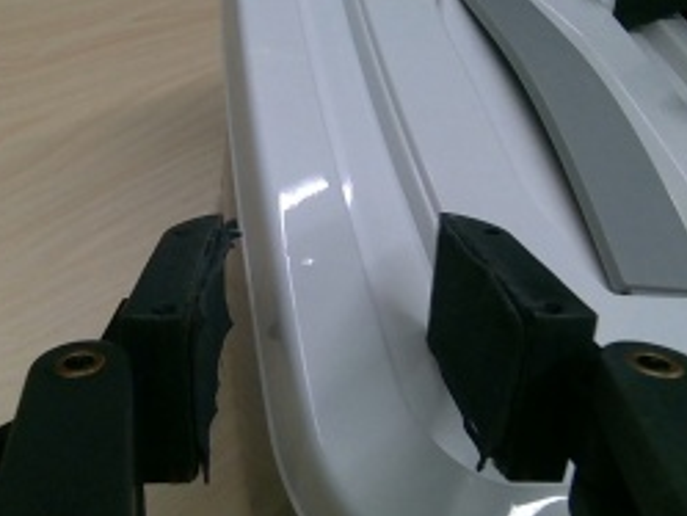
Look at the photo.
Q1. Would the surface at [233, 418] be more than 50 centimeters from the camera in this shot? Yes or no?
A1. No

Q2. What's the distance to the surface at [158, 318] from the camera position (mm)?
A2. 72 millimeters

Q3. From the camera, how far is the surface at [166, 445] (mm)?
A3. 75 millimeters

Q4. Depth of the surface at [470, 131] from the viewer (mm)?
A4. 161 millimeters

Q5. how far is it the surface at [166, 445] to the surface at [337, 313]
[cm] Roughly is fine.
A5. 3 centimeters

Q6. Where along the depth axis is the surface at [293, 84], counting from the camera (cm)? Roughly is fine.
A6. 14 centimeters

